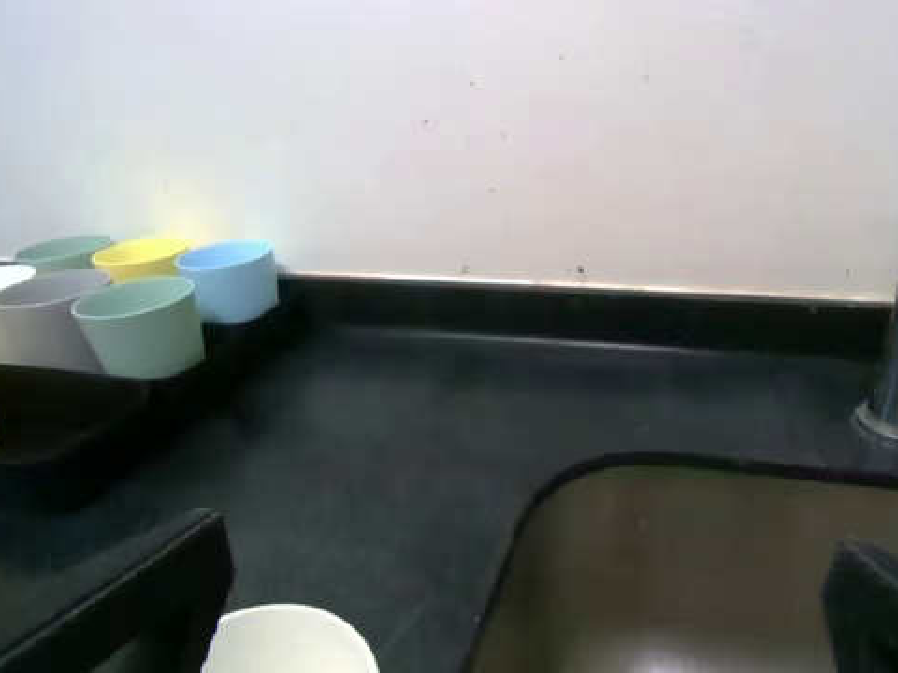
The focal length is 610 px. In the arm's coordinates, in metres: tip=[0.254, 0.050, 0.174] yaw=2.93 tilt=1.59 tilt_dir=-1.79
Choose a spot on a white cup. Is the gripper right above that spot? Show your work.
White cup: at (287, 642)
Spot straight below the gripper: below the image
Gap right in the image ≈ -0.082 m
Gap up in the image ≈ 0.055 m
Image right, in the arm's axes = (cos(yaw), sin(yaw)) = (cos(2.93), sin(2.93)) = (-0.978, 0.210)
Image up, in the arm's axes = (-sin(yaw), cos(yaw)) = (-0.210, -0.978)
Move = gap right · image right + gap up · image up = -0.082 · (-0.978, 0.210) + 0.055 · (-0.210, -0.978) = (0.069, -0.071) m
Goal = tip + move = (0.254, 0.050) + (0.069, -0.071) = (0.323, -0.021) m
Distance to move = √(0.069² + (-0.071)²) = 0.099 m
Lined up (within 0.02 m)? 0.099 ≥ 0.02, so no
